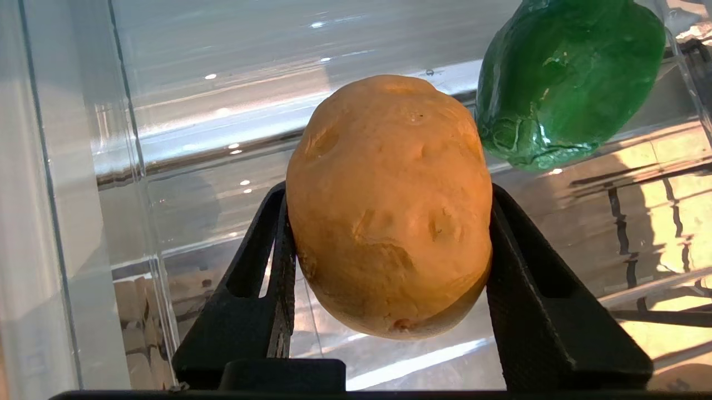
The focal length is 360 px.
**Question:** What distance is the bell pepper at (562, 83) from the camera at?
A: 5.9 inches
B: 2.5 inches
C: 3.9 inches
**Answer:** A: 5.9 inches

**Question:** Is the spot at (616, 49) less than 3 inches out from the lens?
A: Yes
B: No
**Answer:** B: No

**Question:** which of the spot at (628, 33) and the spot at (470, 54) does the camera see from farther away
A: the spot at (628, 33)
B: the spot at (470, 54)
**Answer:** B: the spot at (470, 54)

